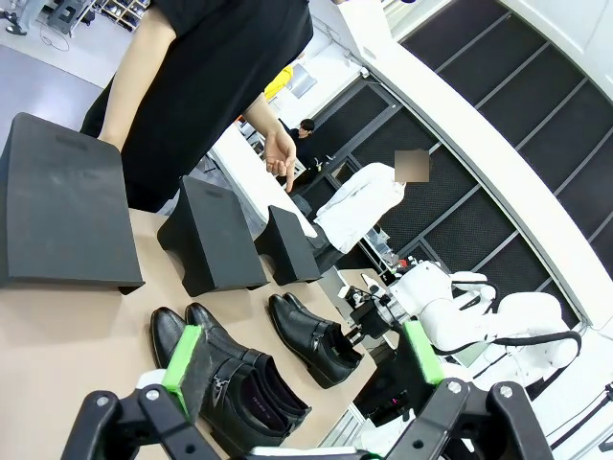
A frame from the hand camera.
Pixel x=558, y=162 lies at roughly 322 cm from the camera.
Pixel x=478, y=166 lies at roughly 373 cm from the camera.
Pixel x=488, y=172 lies at roughly 367 cm from the camera.
Pixel x=319, y=314 lies at roughly 109 cm from the camera.
Pixel x=47, y=136 lies at roughly 38 cm from the camera.
Pixel x=580, y=175 lies at roughly 307 cm from the camera.
The distance between the lens and pixel x=605, y=268 is 285 cm.
The direct distance between pixel x=488, y=172 and pixel x=319, y=314 works out to 347 cm.
